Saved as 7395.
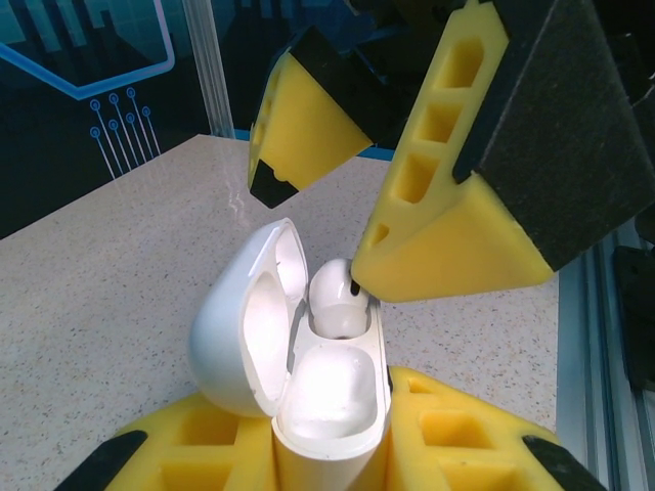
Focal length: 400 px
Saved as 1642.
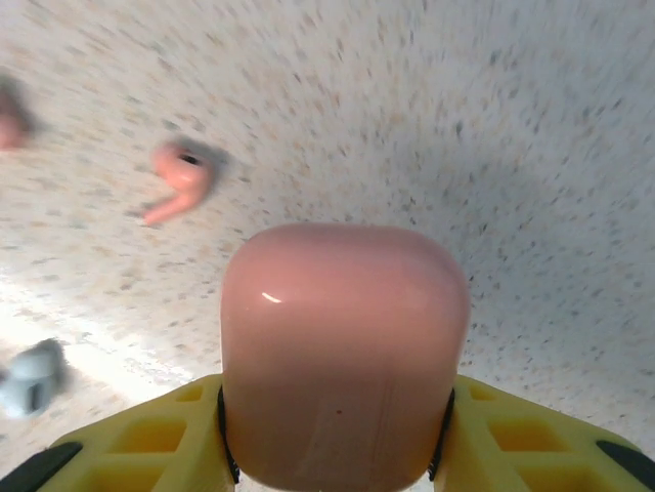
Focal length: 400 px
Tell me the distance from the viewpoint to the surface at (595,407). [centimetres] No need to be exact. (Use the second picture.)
Its depth is about 19 cm.

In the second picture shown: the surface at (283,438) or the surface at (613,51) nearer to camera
The surface at (283,438) is closer to the camera.

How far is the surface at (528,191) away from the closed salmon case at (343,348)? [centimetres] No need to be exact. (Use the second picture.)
Looks like 14 cm.

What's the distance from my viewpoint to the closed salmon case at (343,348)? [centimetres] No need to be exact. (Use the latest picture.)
7 cm or so.

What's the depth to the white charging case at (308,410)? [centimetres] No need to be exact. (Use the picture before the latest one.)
That's 7 cm.

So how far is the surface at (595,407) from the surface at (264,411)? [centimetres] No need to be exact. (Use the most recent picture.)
Straight line: 18 cm.

